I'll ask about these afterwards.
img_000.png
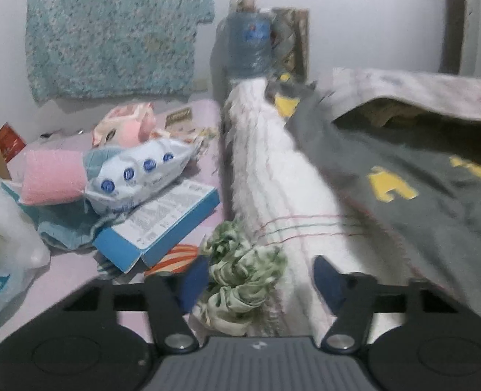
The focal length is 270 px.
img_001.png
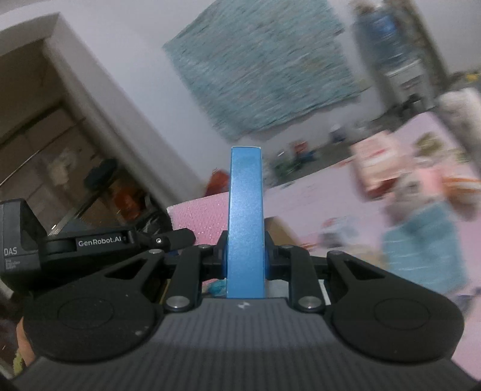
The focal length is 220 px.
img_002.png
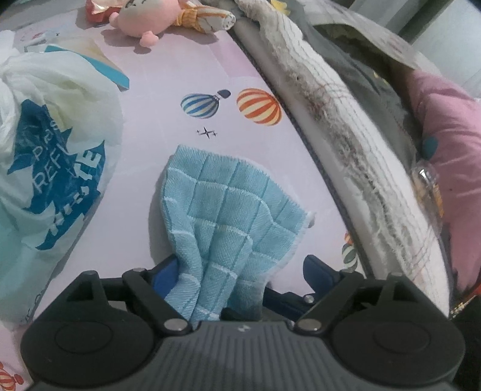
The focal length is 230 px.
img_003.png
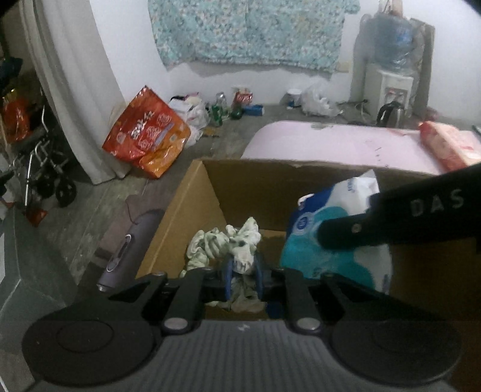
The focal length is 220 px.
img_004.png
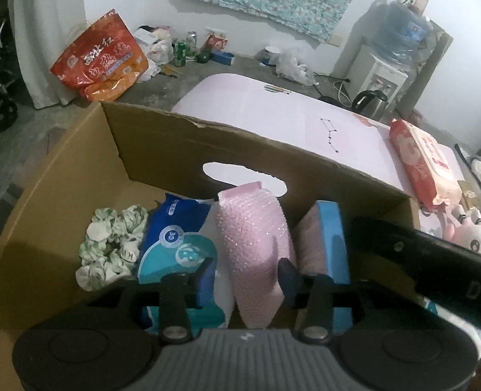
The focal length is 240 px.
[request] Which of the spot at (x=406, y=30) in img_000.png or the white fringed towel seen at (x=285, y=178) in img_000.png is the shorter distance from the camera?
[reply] the white fringed towel seen at (x=285, y=178) in img_000.png
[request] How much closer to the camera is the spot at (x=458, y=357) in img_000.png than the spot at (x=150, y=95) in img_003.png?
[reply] 100.5 centimeters
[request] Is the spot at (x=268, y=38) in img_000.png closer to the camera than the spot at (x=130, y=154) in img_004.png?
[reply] no
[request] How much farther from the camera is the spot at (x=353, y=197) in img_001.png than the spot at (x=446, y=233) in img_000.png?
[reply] 30.5 centimeters
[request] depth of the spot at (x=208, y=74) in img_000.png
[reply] ~160.8 centimeters
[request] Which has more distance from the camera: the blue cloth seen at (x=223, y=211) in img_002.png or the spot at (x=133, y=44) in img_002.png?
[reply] the spot at (x=133, y=44) in img_002.png
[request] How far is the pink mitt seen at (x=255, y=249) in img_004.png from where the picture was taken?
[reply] ~14.2 centimeters
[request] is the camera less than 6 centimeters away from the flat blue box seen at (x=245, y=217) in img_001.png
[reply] no
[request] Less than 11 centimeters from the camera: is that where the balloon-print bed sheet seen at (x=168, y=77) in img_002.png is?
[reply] no
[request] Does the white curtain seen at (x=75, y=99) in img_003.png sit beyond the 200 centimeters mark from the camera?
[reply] no
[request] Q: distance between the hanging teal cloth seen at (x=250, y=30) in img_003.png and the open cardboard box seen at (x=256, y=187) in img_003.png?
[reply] ~142.2 centimeters
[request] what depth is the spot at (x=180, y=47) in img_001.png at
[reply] ~161.2 centimeters
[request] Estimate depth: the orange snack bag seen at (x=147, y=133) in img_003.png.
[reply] ~113.1 centimeters
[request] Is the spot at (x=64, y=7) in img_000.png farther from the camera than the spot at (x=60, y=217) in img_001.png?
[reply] no
